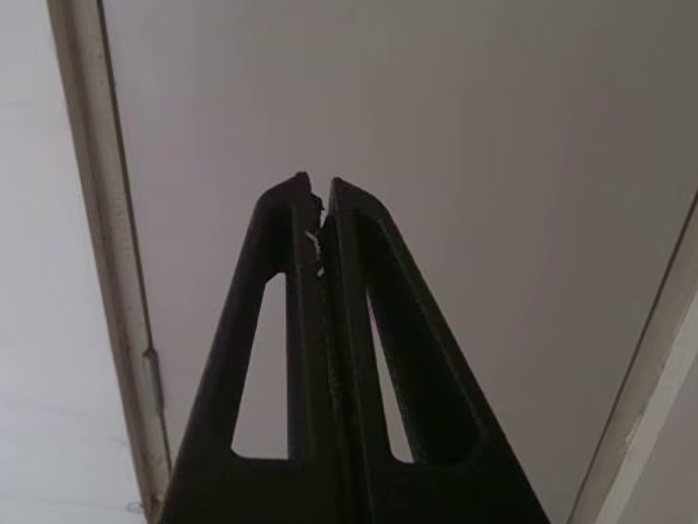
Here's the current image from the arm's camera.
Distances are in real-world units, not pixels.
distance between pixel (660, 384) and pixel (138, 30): 24 inches
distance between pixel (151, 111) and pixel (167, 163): 2 inches
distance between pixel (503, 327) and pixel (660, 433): 8 inches
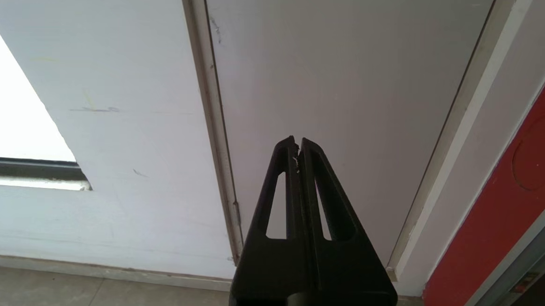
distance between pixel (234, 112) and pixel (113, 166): 16 inches
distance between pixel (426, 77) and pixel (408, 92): 2 inches
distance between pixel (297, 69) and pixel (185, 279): 37 inches
